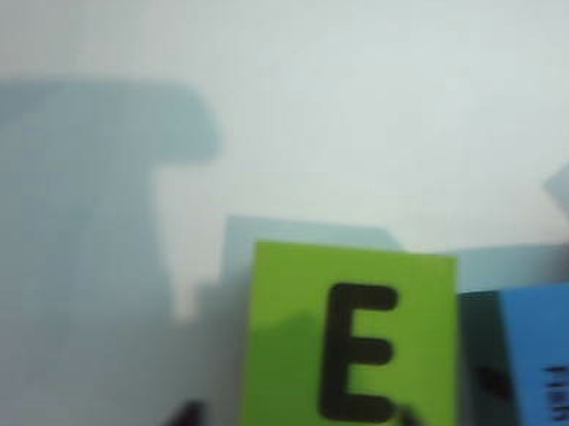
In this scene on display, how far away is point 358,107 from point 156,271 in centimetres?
8.2

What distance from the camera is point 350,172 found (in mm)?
216

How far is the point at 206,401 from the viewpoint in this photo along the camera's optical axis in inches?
8.14

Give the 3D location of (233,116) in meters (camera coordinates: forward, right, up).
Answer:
(0.221, -0.017, 0.032)

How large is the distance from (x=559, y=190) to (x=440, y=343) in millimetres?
86

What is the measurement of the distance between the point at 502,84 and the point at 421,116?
0.100 feet

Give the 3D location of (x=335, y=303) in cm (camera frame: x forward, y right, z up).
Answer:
(15.9, 1.2, -2.1)

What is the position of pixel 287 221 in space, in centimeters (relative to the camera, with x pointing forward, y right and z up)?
(21.4, 0.1, -0.3)

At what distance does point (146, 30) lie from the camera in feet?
0.744

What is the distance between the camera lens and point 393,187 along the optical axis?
0.214 meters

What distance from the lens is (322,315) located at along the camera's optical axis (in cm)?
15.9

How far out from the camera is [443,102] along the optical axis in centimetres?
21.8

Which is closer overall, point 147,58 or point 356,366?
point 356,366

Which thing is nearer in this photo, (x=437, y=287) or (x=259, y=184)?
(x=437, y=287)

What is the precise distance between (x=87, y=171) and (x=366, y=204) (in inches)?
3.50

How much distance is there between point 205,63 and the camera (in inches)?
8.82

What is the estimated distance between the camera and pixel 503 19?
0.727 feet

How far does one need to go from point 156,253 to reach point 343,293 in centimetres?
7.7

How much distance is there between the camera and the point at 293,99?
22.1 centimetres

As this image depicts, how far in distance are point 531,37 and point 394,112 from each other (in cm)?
5.6

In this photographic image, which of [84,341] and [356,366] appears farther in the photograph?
[84,341]
